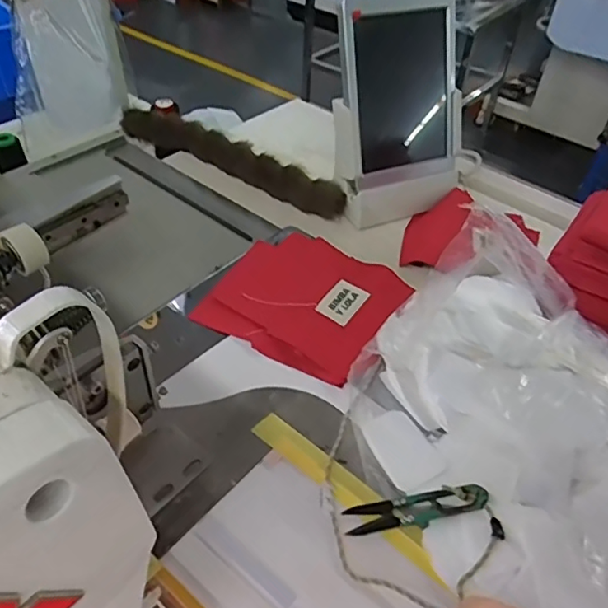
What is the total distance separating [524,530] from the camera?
1.286ft

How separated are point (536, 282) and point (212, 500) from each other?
12.40 inches

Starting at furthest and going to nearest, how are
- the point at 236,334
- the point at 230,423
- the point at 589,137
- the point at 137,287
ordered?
the point at 589,137, the point at 137,287, the point at 236,334, the point at 230,423

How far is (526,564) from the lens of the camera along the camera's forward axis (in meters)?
0.375

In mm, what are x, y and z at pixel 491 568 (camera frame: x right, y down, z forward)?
(126, 178, 373)

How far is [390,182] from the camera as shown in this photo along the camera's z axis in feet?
2.172

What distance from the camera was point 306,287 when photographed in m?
0.563

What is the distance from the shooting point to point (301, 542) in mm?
388

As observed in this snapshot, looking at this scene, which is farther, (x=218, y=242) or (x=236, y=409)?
(x=218, y=242)

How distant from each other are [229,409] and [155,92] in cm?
246.5

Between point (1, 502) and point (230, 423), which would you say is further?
point (230, 423)

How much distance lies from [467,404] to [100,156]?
0.575 metres

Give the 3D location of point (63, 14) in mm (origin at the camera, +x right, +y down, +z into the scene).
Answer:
(-358, -431, 829)

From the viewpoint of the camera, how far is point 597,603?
36.6 centimetres

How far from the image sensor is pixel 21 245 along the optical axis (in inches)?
8.94

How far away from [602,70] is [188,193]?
6.478ft

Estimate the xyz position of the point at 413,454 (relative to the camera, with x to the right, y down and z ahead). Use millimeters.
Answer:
(87, 119, 439)

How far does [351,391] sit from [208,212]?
0.310 meters

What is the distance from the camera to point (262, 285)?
564 millimetres

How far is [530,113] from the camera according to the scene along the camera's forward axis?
2.489 metres

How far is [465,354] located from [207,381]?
221 mm

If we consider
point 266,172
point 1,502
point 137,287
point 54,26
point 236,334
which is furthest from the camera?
point 54,26

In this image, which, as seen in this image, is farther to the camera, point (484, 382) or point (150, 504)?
point (484, 382)
